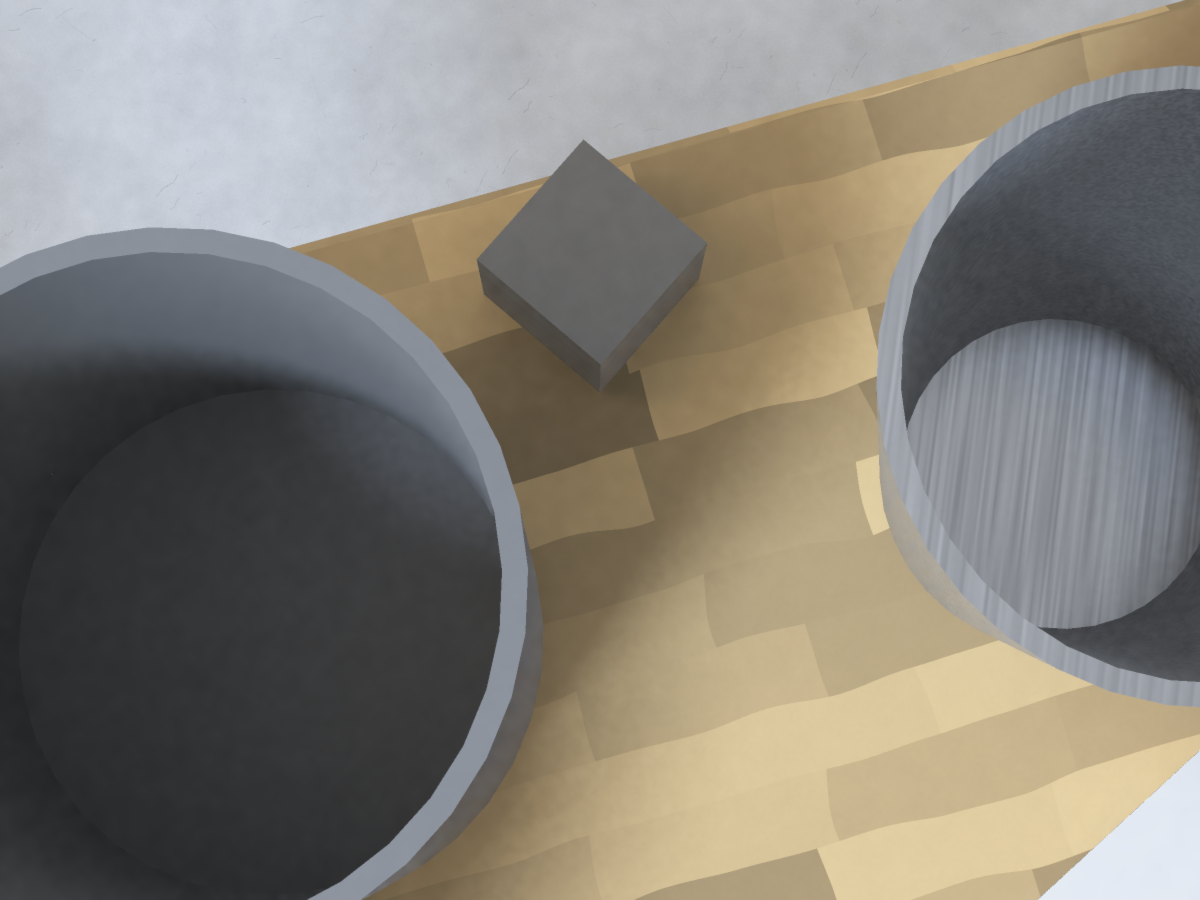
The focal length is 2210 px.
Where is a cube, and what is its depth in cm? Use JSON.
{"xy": [591, 265], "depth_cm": 33.6}
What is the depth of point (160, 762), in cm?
34.6
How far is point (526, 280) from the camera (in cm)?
33.6
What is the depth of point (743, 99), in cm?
108.5
